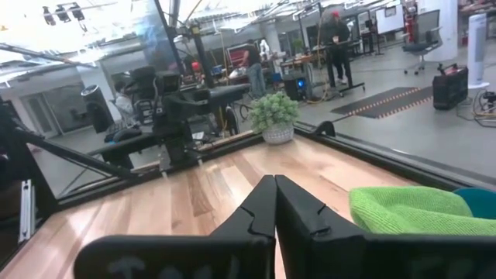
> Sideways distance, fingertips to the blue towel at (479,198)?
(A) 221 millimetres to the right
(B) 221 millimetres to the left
(A)
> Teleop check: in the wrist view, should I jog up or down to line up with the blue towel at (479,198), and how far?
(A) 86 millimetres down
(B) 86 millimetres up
(A)
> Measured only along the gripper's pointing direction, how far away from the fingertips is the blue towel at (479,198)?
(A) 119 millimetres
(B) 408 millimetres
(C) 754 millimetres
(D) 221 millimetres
(A)
